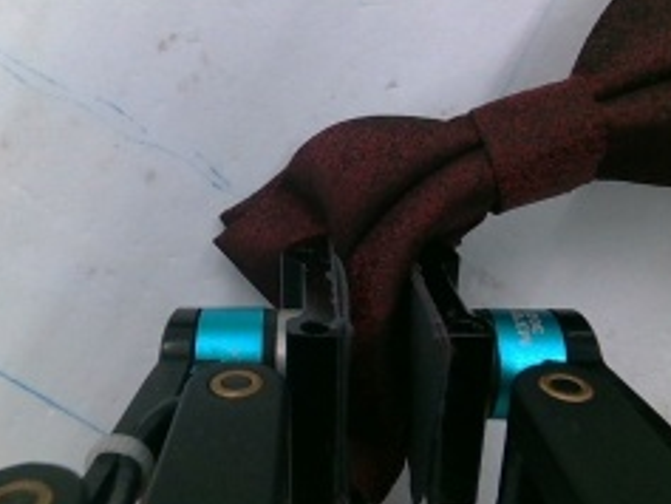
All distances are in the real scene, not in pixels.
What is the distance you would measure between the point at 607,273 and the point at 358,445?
59 millimetres

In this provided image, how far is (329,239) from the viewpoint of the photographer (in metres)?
0.091

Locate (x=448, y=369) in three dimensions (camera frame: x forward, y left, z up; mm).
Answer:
(74, -13, -14)

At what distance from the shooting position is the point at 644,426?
63 mm

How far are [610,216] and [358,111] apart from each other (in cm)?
5.1

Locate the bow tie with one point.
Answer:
[386, 185]

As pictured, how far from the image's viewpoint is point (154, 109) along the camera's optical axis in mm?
119

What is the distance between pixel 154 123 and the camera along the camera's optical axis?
119mm

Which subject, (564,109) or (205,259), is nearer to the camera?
(564,109)

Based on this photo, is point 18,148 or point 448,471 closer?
point 448,471

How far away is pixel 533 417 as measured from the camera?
0.065 metres

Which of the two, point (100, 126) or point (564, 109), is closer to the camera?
point (564, 109)

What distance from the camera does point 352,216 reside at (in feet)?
0.282

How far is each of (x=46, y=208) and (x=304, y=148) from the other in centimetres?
6.0

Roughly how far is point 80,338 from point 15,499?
67 mm

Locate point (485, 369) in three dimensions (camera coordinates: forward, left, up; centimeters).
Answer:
(7.4, -1.8, -1.4)

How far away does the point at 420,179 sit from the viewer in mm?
85

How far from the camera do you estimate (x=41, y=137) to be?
4.70 inches
